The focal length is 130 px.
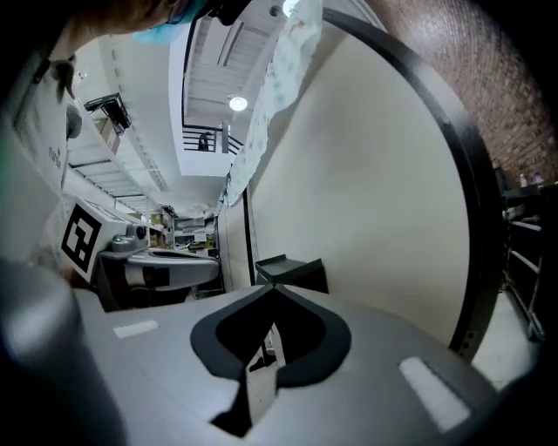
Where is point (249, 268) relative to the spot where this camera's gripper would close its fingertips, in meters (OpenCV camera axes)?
(-0.171, 0.269, 0.725)

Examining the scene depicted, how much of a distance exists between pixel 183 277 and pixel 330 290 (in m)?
0.243

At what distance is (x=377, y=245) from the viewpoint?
14.2 cm

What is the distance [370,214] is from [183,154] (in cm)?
313.7

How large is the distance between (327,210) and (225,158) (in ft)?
9.833

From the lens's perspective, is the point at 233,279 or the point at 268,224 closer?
the point at 268,224

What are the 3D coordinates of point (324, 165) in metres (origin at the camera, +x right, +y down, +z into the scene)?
(0.086, -0.098, 0.219)

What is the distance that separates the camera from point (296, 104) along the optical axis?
264 millimetres

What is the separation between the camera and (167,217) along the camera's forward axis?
2.420m

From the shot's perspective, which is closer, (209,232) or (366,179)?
(366,179)

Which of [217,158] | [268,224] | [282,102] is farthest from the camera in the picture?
[217,158]

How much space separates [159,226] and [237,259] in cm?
195.1

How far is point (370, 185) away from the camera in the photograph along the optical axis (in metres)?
0.144

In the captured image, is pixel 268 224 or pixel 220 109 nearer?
pixel 268 224

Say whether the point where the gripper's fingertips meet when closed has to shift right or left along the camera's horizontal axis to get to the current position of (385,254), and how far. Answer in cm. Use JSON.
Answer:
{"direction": "right", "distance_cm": 14.0}

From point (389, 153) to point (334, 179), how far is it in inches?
3.75

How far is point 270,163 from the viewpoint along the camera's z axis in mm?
476

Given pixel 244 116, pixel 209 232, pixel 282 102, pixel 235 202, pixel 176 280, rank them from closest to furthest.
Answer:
pixel 176 280 → pixel 282 102 → pixel 235 202 → pixel 209 232 → pixel 244 116

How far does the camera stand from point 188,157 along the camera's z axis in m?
2.235

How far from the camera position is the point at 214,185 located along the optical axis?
2.819 metres

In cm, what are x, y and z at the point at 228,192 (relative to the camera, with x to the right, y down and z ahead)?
(-48.0, -28.2, 126.3)

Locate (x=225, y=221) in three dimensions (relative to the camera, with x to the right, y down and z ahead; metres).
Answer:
(-0.664, 0.021, 1.638)

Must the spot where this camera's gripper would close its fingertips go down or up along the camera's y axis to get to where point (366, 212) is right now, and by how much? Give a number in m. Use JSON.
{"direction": "up", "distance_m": 0.064}

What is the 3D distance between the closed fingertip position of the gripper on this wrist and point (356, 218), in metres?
0.147

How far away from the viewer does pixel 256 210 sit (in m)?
0.760

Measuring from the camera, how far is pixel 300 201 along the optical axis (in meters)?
0.310

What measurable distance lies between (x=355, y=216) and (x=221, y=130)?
3.913 m
